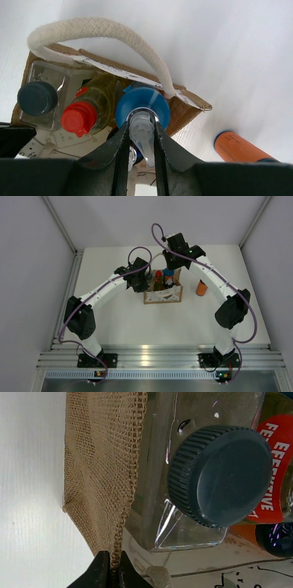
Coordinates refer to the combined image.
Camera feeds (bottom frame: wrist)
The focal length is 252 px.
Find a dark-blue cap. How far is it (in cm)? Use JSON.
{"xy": [280, 539], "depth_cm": 16.5}
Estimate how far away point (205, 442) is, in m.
0.080
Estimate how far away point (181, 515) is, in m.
0.102
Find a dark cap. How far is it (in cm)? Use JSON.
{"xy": [220, 477], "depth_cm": 8.1}
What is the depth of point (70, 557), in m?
0.285
